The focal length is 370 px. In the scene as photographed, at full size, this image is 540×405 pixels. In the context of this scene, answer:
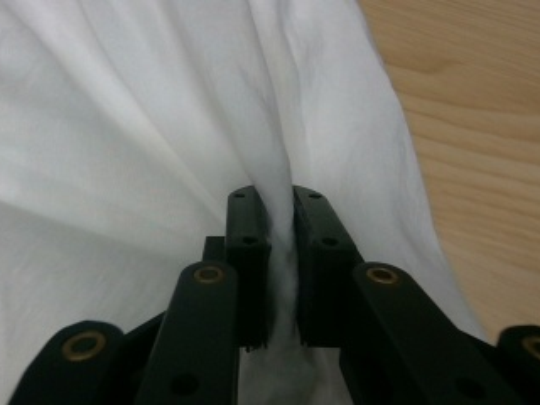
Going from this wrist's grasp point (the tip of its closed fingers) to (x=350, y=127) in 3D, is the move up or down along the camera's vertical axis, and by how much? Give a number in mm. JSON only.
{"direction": "up", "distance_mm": 33}

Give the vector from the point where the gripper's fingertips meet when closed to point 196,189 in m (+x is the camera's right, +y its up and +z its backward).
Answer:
(-0.022, 0.010, -0.002)

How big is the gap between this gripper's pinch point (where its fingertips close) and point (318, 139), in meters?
0.037

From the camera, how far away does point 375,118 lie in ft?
0.445

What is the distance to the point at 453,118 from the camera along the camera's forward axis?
0.151 m

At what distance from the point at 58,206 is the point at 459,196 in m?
0.135

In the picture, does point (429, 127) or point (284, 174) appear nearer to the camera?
point (284, 174)

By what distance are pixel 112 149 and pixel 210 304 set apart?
0.081m

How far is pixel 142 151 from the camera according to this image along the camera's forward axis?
0.399 feet

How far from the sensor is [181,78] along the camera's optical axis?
14.1 centimetres

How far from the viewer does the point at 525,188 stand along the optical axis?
0.139 metres

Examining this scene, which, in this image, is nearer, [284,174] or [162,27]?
[284,174]

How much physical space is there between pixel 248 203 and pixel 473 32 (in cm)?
15.0

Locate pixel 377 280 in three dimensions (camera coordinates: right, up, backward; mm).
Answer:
(20, -15, -72)

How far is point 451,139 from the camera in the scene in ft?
0.481

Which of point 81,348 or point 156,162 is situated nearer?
point 81,348

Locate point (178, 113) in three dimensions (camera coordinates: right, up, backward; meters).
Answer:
(-0.034, 0.032, -0.131)

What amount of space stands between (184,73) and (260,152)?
0.054m

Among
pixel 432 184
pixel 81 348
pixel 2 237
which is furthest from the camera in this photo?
pixel 432 184

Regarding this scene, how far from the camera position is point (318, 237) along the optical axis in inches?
3.16

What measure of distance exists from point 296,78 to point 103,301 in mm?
107

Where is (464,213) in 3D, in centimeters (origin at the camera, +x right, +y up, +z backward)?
(6.7, -0.4, -13.3)

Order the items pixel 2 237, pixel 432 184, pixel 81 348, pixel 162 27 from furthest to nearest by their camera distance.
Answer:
pixel 162 27 > pixel 432 184 > pixel 2 237 > pixel 81 348

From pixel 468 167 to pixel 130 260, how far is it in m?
0.122

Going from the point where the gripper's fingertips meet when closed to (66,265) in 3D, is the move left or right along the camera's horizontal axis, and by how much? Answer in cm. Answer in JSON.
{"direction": "left", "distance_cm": 5.5}

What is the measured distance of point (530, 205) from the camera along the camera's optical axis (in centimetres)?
13.6

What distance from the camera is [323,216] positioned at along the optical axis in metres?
0.088
